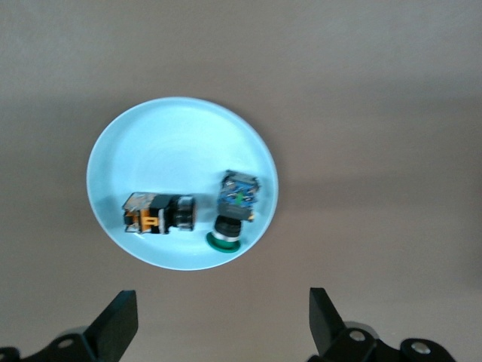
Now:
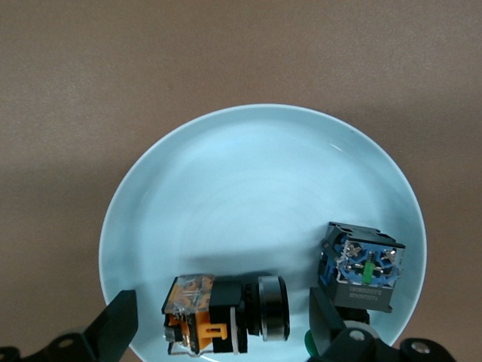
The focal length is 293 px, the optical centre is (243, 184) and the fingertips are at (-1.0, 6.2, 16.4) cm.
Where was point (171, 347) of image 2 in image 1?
[127, 228]
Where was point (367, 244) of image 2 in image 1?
[239, 183]
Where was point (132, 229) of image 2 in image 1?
[108, 161]
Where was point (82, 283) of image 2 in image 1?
[75, 192]
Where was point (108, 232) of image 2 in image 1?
[93, 162]
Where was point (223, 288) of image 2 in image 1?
[159, 199]
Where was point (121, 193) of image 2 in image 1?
[102, 139]
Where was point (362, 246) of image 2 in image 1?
[237, 184]
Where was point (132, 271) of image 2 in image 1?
[106, 186]
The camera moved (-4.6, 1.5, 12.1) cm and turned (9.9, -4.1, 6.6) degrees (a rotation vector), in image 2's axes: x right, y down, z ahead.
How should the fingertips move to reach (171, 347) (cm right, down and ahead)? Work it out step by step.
Same point in image 1: (127, 228)
Lens distortion: small
With the camera's turn undone = (127, 228) rotated by (-9.9, 4.1, -6.6) degrees = (155, 292)
Parallax in y = 292 - 347 = -55 px
Pixels from centre = 292 - 184 = 108 px
Depth = (focal length × move down - pixels from centre × move ahead) / parallax = (293 × 1.5 - 108 × 12.1) / (-55) = (439.5 - 1306.8) / (-55) = -867.3 / (-55) = 15.8 cm
Right of the camera = (x - centre x) × depth / focal length = (171 - 243) × 15.8 / 293 = -3.9 cm
Down from the camera = (y - centre y) × depth / focal length = (347 - 184) × 15.8 / 293 = 8.8 cm
From the fingertips = (right, down, depth) - fingertips = (-3.9, 8.8, 15.8) - (-1.0, 6.2, 16.4) = (-2.9, 2.6, -0.6) cm
If I closed now, would that point be between the fingertips? no
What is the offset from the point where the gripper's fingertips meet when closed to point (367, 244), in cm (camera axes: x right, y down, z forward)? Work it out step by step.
Same point in image 1: (239, 183)
Lens distortion: small
With the camera's turn undone = (239, 183) rotated by (-9.9, 4.1, -6.6) degrees = (263, 233)
Parallax in x = 263 - 367 = -104 px
Pixels from centre = 263 - 243 = 20 px
Depth = (focal length × move right - pixels from centre × move ahead) / parallax = (293 × (-4.6) - 20 × 12.1) / (-104) = (-1347.8 - 242) / (-104) = -1589.8 / (-104) = 15.3 cm
Right of the camera = (x - centre x) × depth / focal length = (367 - 243) × 15.3 / 293 = 6.5 cm
Down from the camera = (y - centre y) × depth / focal length = (244 - 184) × 15.3 / 293 = 3.1 cm
From the fingertips = (right, down, depth) - fingertips = (6.5, 3.1, 15.3) - (-1.0, 6.2, 16.4) = (7.5, -3.1, -1.1) cm
If I closed now, would that point be between the fingertips? no
